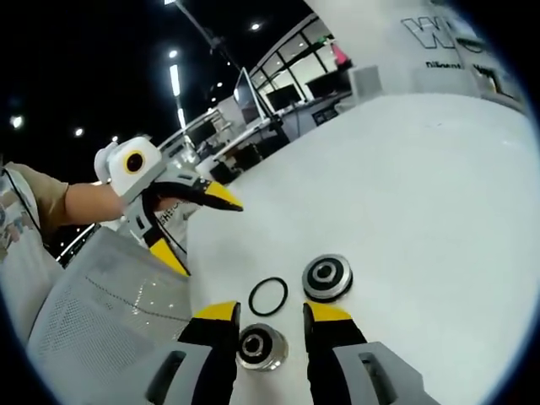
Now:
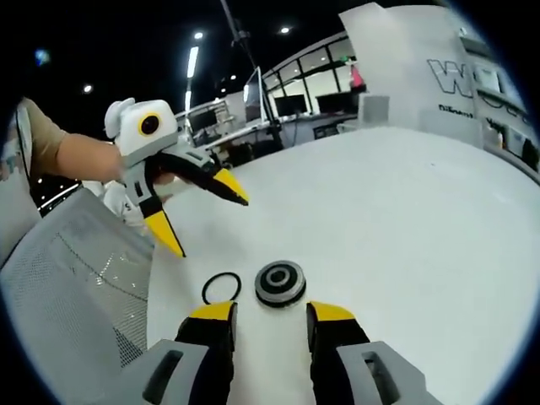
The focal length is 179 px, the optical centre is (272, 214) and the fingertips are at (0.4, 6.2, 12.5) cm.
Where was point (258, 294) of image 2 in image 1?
[308, 293]
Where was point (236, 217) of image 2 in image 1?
[253, 223]
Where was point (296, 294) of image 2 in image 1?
[345, 286]
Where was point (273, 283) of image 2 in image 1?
[321, 279]
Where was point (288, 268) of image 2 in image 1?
[334, 262]
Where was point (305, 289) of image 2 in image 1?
[352, 280]
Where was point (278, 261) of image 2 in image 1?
[321, 257]
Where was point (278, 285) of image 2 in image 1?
[326, 281]
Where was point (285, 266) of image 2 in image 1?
[330, 259]
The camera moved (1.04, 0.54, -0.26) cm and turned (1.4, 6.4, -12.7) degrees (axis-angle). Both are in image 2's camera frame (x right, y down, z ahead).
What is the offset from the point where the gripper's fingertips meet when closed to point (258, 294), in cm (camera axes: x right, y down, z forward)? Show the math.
Match in image 1: (308, 293)
Lens distortion: too large to triangulate
Estimated depth ≈ 13.8 cm
Right of the camera ≈ -1.1 cm
Down from the camera ≈ 6.7 cm
Offset = (right, down, depth) - fingertips = (-1.1, 6.7, 13.8) - (0.4, 6.2, 12.5) = (-1.5, 0.5, 1.3) cm
Between the fingers? maybe
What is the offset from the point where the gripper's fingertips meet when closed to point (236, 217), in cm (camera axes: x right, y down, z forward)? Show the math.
Match in image 1: (253, 223)
Lens distortion: small
Corrected for the turn = (253, 223) rotated by (-1.4, -6.4, 12.7) degrees = (231, 221)
Disparity in x = 231 - 236 = -5 px, too small to triangulate
Estimated depth ≈ 28.2 cm
Right of the camera = (x - centre x) · depth / focal length = (236 - 272) · 28.2 / 179 = -5.7 cm
Down from the camera = (y - centre y) · depth / focal length = (217 - 214) · 28.2 / 179 = 0.5 cm
Offset = (right, down, depth) - fingertips = (-5.7, 0.5, 28.2) - (0.4, 6.2, 12.5) = (-6.1, -5.7, 15.7) cm
Between the fingers? no
